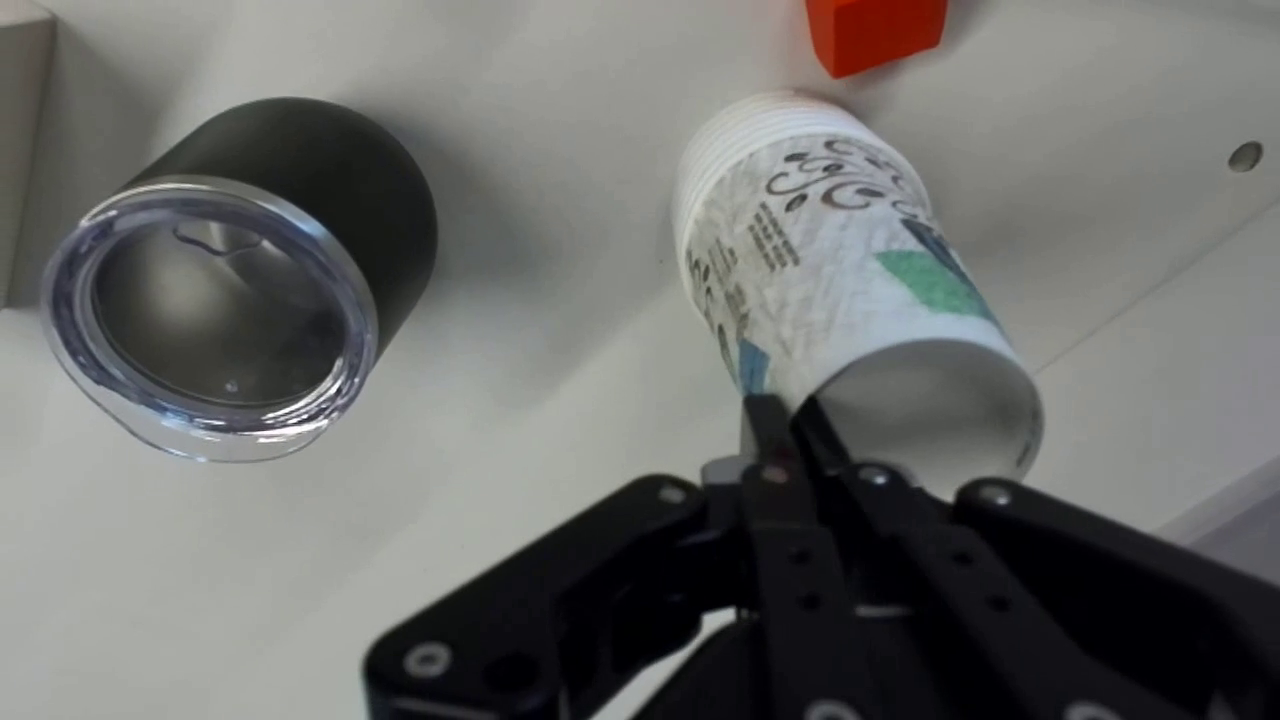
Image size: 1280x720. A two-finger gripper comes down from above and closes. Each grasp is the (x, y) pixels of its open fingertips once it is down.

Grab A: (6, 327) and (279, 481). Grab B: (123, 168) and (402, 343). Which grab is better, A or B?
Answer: B

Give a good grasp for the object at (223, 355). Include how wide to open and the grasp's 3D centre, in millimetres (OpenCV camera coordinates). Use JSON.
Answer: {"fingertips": [[116, 180], [382, 366]], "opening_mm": 90, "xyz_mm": [-119, -26, 227]}

